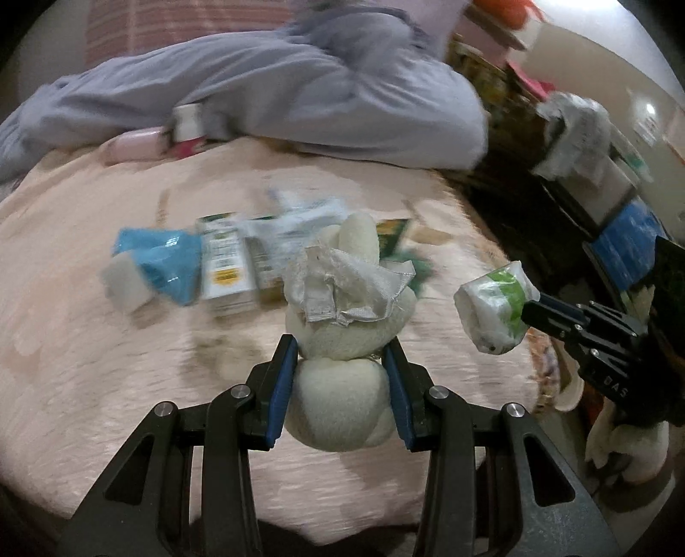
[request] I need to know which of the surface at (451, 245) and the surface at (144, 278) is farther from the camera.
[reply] surface at (451, 245)
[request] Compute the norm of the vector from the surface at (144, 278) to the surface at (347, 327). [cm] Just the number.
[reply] 23.7
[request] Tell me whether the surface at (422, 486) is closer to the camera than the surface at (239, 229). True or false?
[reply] True.
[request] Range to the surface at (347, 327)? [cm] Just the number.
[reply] 10.0
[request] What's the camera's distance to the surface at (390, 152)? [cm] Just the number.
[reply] 38.8
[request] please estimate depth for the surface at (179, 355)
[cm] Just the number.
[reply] 20.6
